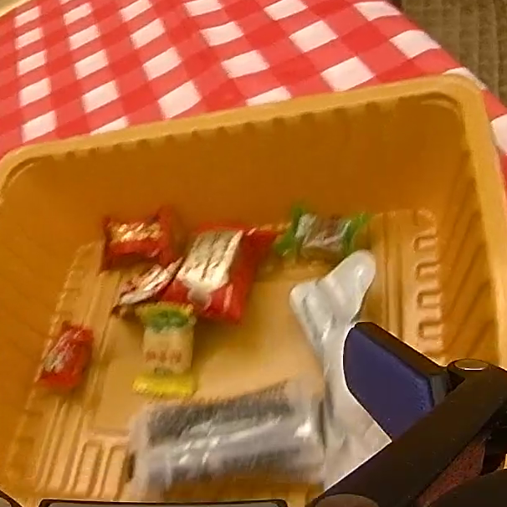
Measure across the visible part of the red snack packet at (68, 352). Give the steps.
True size ≈ 3.6 cm
Edge pixels: (56, 389), (77, 325)
Apparent size = √((77 - 56)² + (389 - 325)²) = 67 px
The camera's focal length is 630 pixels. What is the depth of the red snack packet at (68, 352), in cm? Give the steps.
Distance = focal length · true size / apparent size = 630 · 3.6 / 67 = 33.9 cm
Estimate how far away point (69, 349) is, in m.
0.317
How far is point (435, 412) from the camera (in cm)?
7.5
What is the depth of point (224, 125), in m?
0.315
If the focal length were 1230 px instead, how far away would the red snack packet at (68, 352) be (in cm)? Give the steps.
Distance = focal length · true size / apparent size = 1230 · 3.6 / 67 = 66.1 cm
